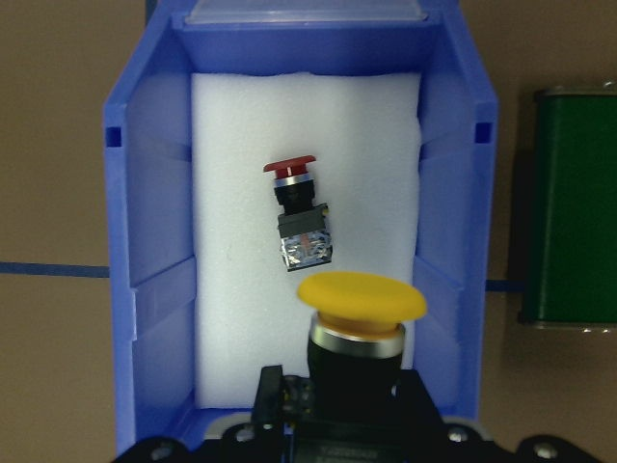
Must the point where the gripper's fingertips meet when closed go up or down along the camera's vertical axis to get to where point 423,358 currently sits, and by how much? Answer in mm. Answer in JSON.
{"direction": "down", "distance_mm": 31}

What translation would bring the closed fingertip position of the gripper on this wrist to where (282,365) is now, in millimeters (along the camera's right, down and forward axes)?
(-34, 45, 188)

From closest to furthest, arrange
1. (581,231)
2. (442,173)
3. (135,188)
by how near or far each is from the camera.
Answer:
(135,188), (442,173), (581,231)

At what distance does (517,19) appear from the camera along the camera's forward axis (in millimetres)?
352

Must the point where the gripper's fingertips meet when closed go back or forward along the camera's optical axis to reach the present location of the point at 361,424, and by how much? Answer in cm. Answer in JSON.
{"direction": "back", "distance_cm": 4.2}

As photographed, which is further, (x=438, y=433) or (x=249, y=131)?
(x=249, y=131)

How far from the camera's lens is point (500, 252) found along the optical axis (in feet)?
1.214

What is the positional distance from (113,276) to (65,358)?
0.203m

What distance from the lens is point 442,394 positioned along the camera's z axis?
274 mm

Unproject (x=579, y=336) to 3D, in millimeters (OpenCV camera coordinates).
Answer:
(227, 87, 377)

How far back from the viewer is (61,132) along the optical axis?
0.369 m

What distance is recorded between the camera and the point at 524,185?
1.194 feet

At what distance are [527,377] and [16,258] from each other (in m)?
0.448

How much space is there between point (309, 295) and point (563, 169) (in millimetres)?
238

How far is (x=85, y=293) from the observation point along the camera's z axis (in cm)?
38.3

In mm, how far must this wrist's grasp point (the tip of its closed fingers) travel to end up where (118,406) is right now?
153

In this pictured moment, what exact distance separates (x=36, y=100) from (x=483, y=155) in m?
0.351

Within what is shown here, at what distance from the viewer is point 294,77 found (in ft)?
1.090

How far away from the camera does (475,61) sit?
24.8 cm

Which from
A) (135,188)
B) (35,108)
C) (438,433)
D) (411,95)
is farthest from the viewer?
(35,108)

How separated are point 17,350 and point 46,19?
0.280 metres

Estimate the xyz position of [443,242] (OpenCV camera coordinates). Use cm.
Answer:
(8.2, 0.6, 27.6)

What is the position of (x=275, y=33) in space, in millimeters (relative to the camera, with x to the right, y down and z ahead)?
(-24, -134, 300)

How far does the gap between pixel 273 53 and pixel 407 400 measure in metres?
0.263

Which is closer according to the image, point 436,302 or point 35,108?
point 436,302

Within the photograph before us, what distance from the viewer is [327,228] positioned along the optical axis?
13.52 inches

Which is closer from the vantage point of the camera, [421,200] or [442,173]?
[442,173]
